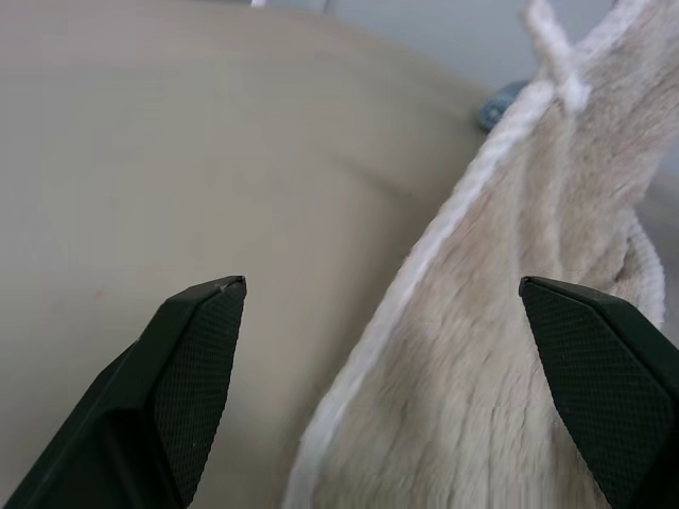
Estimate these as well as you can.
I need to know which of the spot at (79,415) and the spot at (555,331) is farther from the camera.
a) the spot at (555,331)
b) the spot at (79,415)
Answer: a) the spot at (555,331)
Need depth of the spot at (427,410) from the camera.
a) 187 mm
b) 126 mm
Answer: b) 126 mm
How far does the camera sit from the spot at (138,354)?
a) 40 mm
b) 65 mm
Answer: b) 65 mm
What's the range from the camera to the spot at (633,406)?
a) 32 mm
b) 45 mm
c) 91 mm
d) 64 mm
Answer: d) 64 mm
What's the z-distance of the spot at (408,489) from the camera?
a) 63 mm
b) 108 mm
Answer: b) 108 mm
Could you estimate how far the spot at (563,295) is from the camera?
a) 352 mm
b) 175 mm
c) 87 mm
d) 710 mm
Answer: c) 87 mm
